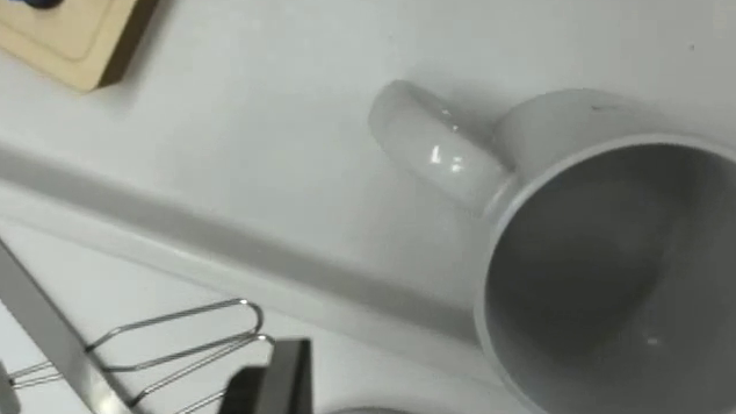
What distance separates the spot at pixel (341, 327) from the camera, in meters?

0.295m

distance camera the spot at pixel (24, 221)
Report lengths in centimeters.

29.0cm

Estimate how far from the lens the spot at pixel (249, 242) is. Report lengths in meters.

0.306m

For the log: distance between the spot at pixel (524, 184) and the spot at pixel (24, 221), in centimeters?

17.7cm

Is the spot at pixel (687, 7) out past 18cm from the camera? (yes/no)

Yes

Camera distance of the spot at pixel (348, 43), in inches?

11.5in

